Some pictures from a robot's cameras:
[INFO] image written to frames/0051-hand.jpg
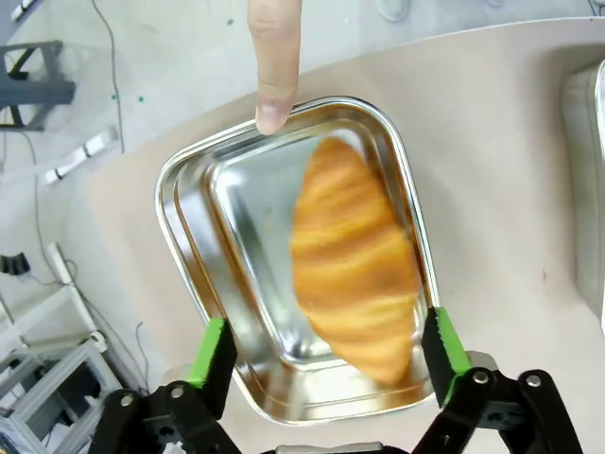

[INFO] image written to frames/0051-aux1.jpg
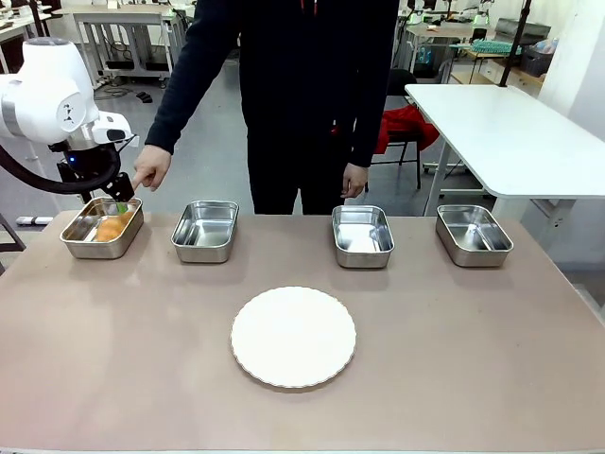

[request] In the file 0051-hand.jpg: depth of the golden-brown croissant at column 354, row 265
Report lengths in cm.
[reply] Close to 16.8 cm.
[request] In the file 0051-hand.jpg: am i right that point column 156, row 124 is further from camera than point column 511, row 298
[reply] yes
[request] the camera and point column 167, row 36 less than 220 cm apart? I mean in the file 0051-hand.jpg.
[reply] yes
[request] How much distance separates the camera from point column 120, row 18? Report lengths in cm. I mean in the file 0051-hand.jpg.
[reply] 101.3 cm from the camera.
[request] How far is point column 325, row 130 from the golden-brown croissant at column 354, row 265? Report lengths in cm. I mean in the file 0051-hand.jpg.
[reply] roughly 7.9 cm
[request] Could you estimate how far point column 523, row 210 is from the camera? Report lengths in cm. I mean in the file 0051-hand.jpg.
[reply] Roughly 19.0 cm from the viewpoint.
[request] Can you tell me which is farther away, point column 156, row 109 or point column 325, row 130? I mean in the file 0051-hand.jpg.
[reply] Point column 156, row 109, it's more distant.
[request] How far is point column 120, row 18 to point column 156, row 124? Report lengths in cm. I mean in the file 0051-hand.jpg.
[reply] That's roughly 48.7 cm.
